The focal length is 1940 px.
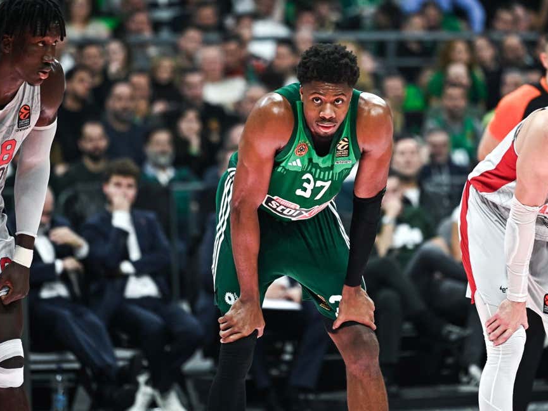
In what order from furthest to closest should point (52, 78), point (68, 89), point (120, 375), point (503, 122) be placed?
point (68, 89)
point (120, 375)
point (503, 122)
point (52, 78)

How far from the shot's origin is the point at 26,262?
7893 millimetres

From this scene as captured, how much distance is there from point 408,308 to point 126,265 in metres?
1.96

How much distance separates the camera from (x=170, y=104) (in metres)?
17.8

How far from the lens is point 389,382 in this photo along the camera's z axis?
42.5ft

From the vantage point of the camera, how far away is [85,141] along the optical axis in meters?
14.9

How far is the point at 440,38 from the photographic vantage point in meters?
20.6

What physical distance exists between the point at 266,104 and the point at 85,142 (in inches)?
290

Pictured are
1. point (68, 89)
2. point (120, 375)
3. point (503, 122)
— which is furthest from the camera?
point (68, 89)

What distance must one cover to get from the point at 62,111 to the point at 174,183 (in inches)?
48.5

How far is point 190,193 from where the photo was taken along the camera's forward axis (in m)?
15.3

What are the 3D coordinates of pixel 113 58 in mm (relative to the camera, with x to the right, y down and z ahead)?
(-1506, -1381, 18159)

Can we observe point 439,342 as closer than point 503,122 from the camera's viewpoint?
No

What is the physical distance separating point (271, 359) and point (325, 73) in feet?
20.0

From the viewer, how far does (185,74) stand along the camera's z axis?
17755 mm

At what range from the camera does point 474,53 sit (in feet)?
66.9

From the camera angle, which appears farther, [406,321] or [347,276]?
[406,321]

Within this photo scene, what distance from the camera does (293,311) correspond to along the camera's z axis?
12.9 metres

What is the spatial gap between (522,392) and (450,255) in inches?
195

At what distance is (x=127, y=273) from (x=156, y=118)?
391cm

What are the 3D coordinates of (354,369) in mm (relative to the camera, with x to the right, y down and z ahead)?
(329, 673, 7936)

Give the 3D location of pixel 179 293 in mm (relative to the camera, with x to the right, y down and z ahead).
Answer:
(-718, 671, 14682)

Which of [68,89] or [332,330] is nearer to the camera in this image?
[332,330]
